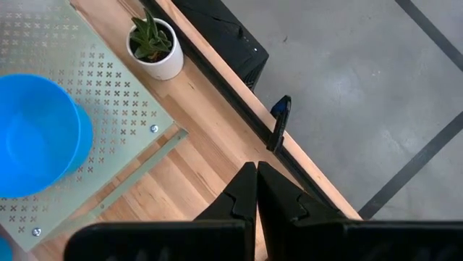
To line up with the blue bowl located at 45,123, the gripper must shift left.
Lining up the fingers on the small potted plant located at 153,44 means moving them five inches to the left and two inches up.
